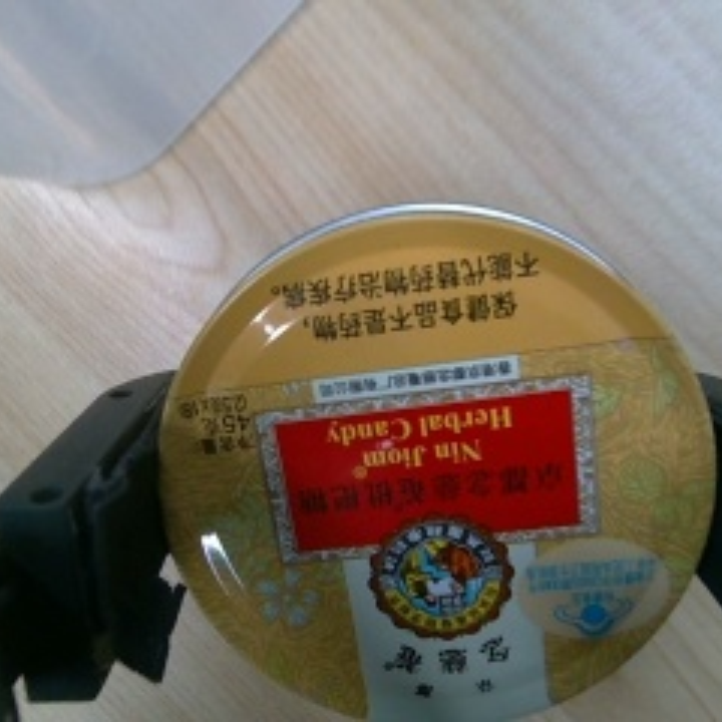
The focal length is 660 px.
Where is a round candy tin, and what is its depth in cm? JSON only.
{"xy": [437, 443], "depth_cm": 6.9}
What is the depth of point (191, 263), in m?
0.13
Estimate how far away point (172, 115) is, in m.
0.12
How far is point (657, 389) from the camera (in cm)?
6.7
